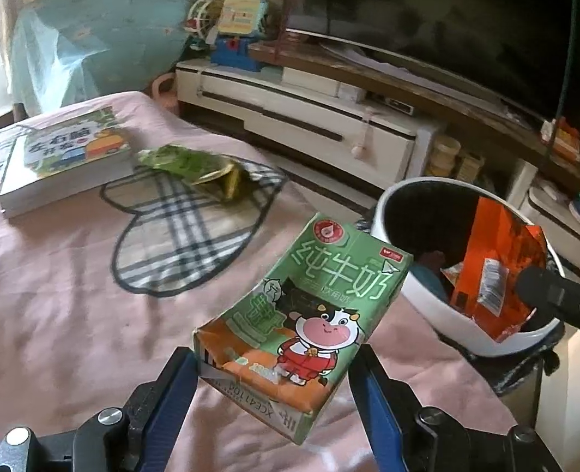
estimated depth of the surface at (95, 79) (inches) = 45.8
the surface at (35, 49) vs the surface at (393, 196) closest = surface at (393, 196)
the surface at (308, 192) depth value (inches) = 47.1
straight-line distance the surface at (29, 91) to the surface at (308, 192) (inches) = 67.4
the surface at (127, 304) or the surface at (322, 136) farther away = surface at (322, 136)
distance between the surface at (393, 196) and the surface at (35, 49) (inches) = 78.4
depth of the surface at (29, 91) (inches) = 54.4
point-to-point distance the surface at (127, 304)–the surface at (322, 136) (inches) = 42.0
